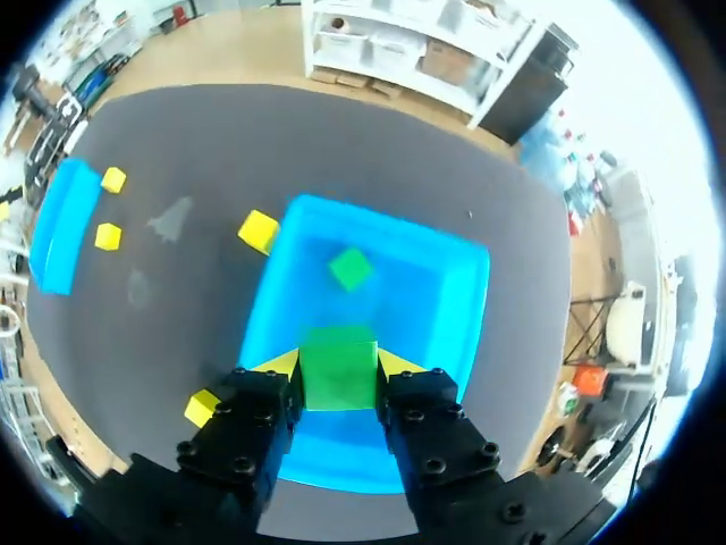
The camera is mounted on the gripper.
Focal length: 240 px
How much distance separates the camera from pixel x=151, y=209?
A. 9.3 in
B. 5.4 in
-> A
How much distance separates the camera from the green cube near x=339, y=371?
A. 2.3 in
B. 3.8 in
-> B
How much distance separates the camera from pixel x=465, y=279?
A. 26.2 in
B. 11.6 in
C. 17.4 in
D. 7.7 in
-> D
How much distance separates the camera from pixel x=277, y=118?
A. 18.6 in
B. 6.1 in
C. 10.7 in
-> C
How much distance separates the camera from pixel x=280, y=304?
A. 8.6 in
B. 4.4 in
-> A
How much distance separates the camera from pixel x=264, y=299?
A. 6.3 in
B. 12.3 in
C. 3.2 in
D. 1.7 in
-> A
